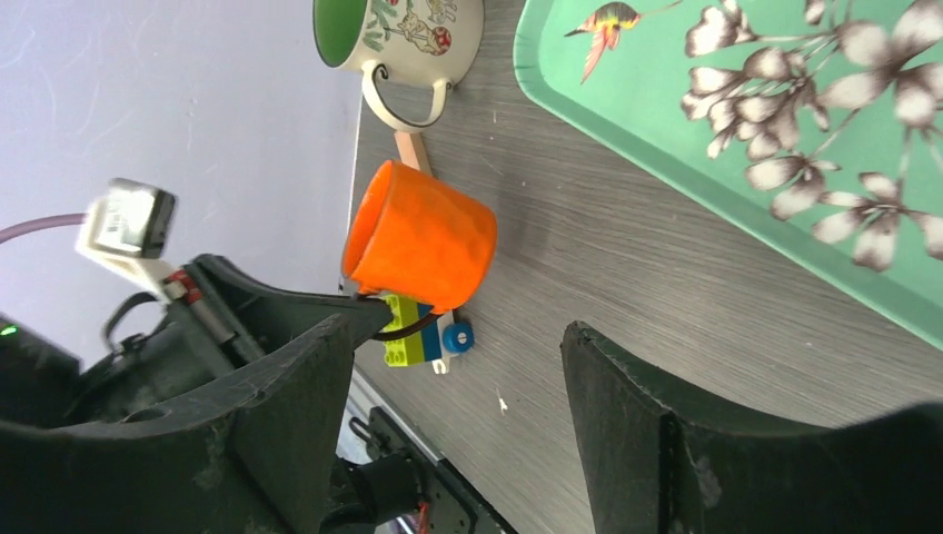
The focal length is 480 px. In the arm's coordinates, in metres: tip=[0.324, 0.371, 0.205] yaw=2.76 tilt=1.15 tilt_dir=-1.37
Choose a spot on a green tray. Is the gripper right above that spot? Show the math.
Green tray: at (833, 210)
Where the gripper would land: (723, 303)
Gap right in the picture ≈ 0.052 m
Gap up in the picture ≈ 0.047 m
Picture right, in the arm's axes = (cos(yaw), sin(yaw)) = (cos(2.76), sin(2.76)) = (-0.928, 0.372)
Picture up, in the arm's axes = (-sin(yaw), cos(yaw)) = (-0.372, -0.928)
Move = gap right × picture right + gap up × picture up = 0.052 × (-0.928, 0.372) + 0.047 × (-0.372, -0.928) = (-0.066, -0.024) m
New position = tip + move = (0.324, 0.371) + (-0.066, -0.024) = (0.258, 0.347) m
Length of the move = √((-0.066)² + (-0.024)²) = 0.070 m
Lined up (within 0.02 m)? 0.070 ≥ 0.02, so no
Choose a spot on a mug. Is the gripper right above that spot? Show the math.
Mug: at (407, 41)
Where the gripper would land: (723, 303)
Gap right in the picture ≈ -0.201 m
Gap up in the picture ≈ 0.197 m
Picture right, in the arm's axes = (cos(yaw), sin(yaw)) = (cos(2.76), sin(2.76)) = (-0.928, 0.372)
Picture up, in the arm's axes = (-sin(yaw), cos(yaw)) = (-0.372, -0.928)
Move = gap right × picture right + gap up × picture up = -0.201 × (-0.928, 0.372) + 0.197 × (-0.372, -0.928) = (0.113, -0.258) m
New position = tip + move = (0.324, 0.371) + (0.113, -0.258) = (0.437, 0.113) m
Length of the move = √(0.113² + (-0.258)²) = 0.282 m
Lined up (within 0.02 m)? 0.282 ≥ 0.02, so no
